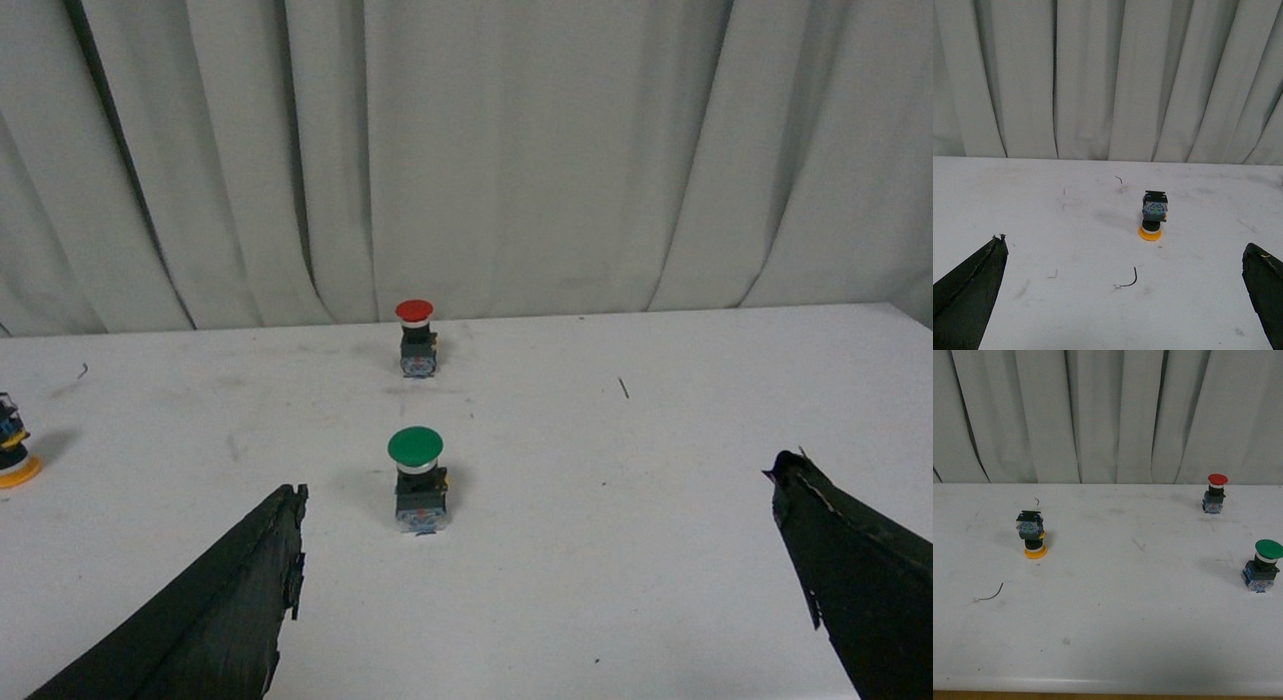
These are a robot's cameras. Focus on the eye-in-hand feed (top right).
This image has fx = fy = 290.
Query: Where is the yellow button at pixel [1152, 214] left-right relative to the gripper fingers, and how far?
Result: Right 3.2 inches
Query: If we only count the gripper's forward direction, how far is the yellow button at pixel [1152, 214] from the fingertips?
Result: 11.2 inches
